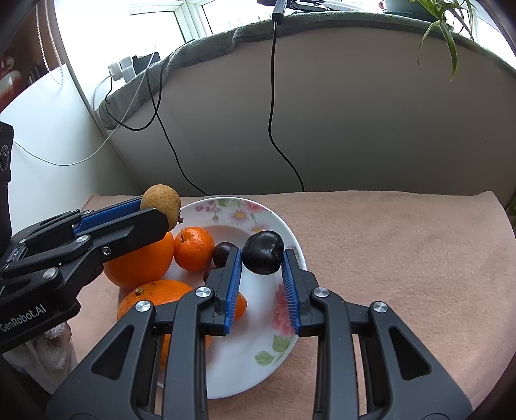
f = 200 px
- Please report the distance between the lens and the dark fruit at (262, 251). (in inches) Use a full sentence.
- The distance between the lens and the dark fruit at (262, 251) is 4.4 in.
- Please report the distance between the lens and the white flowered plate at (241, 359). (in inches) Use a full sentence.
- The distance between the lens and the white flowered plate at (241, 359) is 4.0 in.
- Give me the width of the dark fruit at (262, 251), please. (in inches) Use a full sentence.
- The dark fruit at (262, 251) is roughly 1.0 in across.
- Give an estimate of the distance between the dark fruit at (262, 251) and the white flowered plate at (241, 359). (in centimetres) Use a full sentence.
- Taking depth into account, the dark fruit at (262, 251) and the white flowered plate at (241, 359) are 7.8 cm apart.
